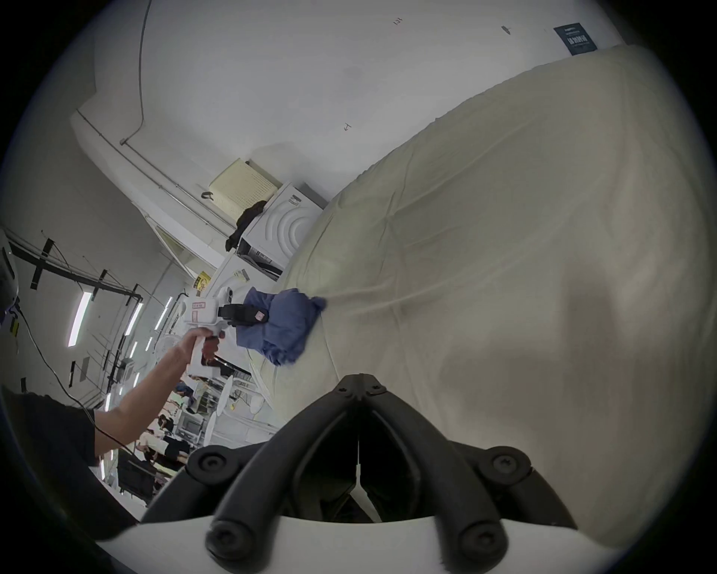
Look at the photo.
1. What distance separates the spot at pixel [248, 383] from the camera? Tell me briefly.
120.6 cm from the camera.
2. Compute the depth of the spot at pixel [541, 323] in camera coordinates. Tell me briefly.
The depth is 11.1 cm.
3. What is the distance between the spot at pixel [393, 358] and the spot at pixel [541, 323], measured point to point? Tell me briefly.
Close to 14.3 cm.
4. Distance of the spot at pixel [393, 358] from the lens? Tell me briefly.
Around 20.9 cm.
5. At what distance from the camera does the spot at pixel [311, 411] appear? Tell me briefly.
The spot at pixel [311, 411] sits about 7.4 cm away.
